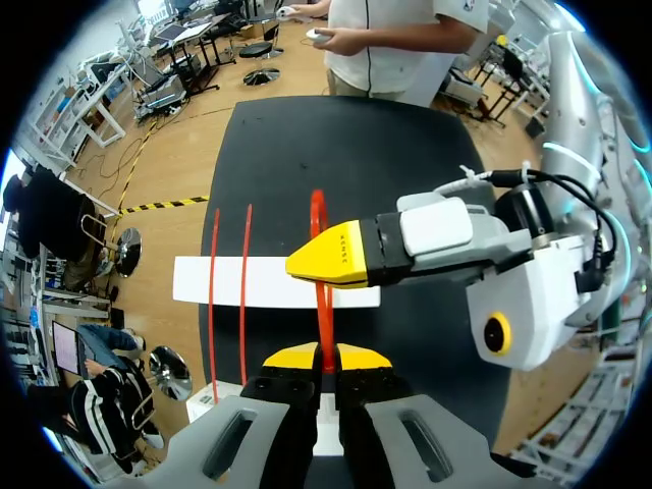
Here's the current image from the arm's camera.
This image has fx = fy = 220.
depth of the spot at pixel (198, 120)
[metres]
Roughly 1.368 m from the viewpoint.
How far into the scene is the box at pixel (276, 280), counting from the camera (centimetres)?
About 25.0 cm.
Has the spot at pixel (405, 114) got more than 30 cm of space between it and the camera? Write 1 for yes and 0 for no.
1
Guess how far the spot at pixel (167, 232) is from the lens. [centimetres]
113.0 cm from the camera.
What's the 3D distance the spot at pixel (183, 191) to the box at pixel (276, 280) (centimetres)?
My estimate is 142.6 cm.
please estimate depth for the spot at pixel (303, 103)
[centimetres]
About 46.2 cm from the camera.
